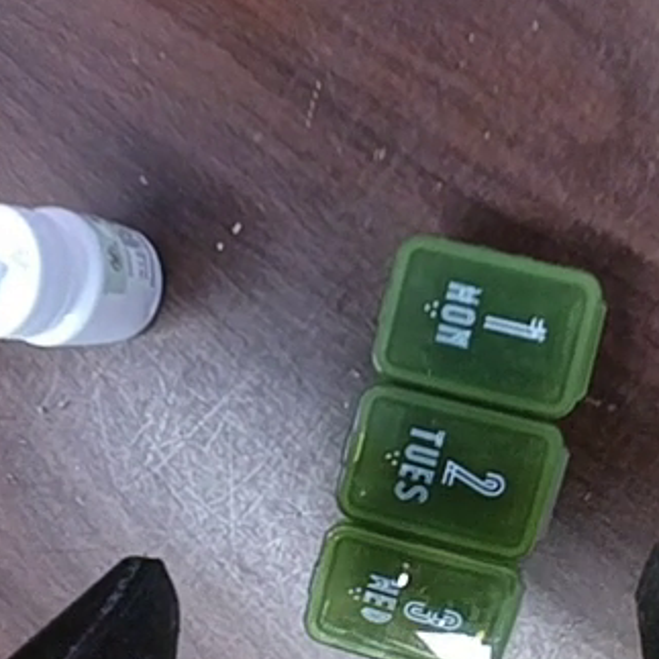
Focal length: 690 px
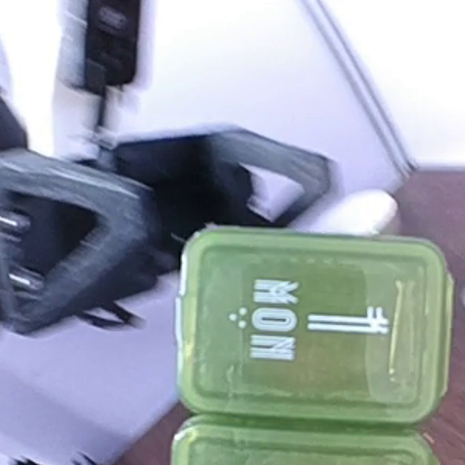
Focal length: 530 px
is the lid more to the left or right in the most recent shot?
right
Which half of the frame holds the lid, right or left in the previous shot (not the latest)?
left
